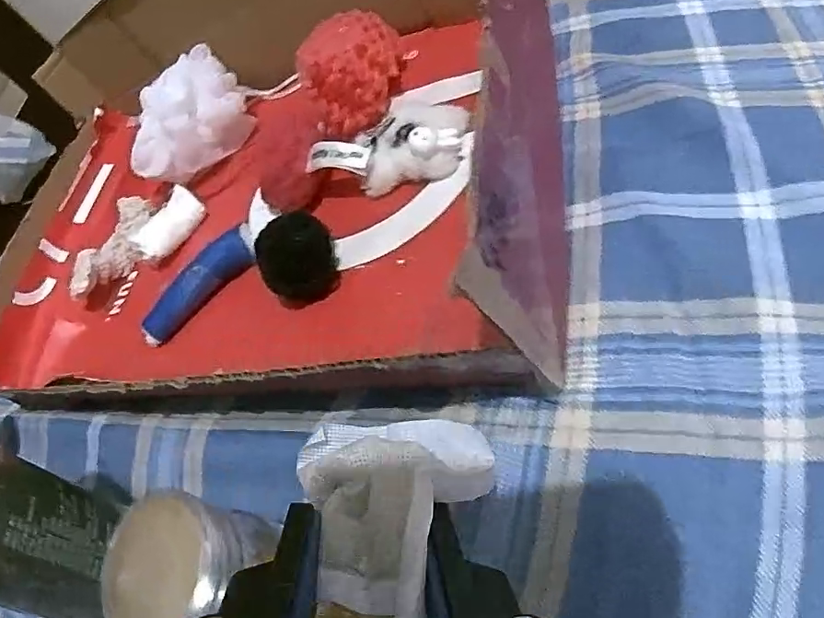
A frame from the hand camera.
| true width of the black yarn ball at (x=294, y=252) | 33 millimetres |
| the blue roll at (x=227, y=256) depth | 269 millimetres |
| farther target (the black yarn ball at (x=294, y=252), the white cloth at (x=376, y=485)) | The black yarn ball |
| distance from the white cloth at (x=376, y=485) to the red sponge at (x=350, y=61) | 235 millimetres |
